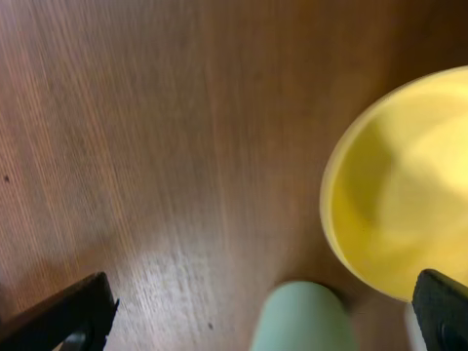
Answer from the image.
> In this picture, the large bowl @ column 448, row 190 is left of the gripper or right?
right
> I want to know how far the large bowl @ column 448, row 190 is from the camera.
approximately 7.4 inches
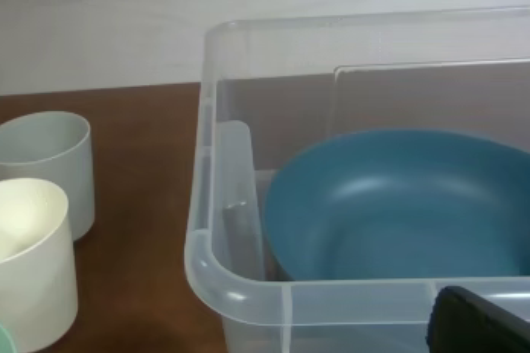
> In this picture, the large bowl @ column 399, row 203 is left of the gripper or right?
right
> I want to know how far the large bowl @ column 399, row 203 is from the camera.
approximately 13.7 inches
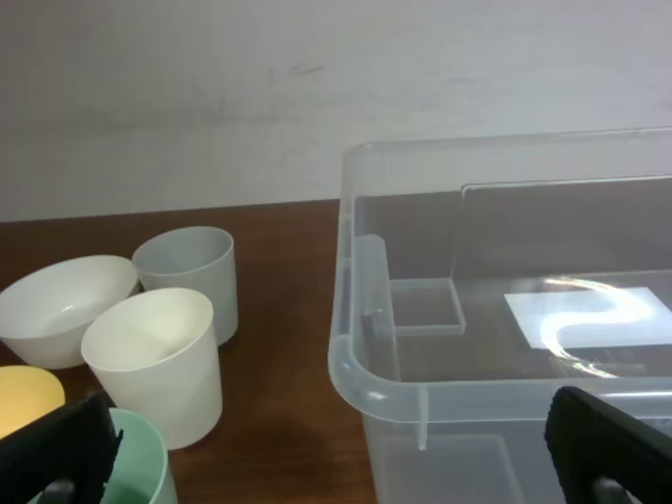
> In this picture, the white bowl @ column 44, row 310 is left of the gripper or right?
left
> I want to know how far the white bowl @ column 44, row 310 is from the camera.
approximately 15.9 inches
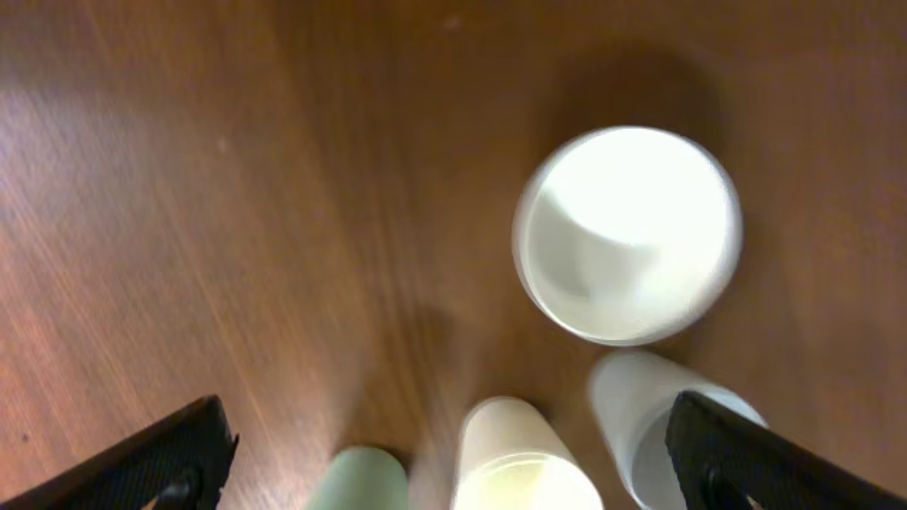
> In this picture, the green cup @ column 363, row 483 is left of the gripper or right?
left
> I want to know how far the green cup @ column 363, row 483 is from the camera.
approximately 10.7 inches
